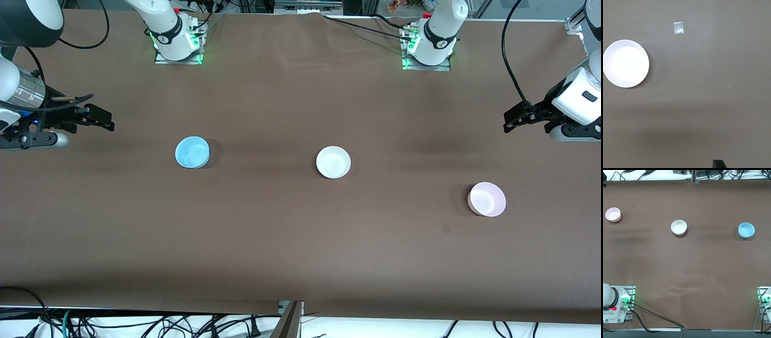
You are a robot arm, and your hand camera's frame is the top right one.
| camera-to-pink bowl at 626,63 distance | 54cm |
| camera-to-spot at 612,20 distance | 52cm |
| the spot at 732,46 depth | 55cm |
| distance from camera to the spot at 716,142 | 58cm |
| the spot at 768,8 depth | 54cm |
